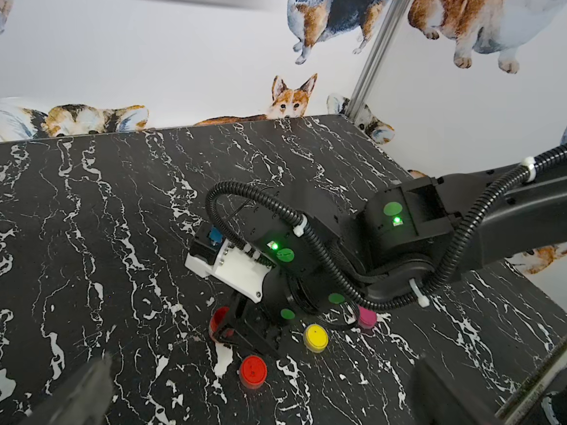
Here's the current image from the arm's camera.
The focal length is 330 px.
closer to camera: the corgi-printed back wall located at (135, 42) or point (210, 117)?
corgi-printed back wall located at (135, 42)
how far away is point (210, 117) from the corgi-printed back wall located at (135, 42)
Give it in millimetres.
237
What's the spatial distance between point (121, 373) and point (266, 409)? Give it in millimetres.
173
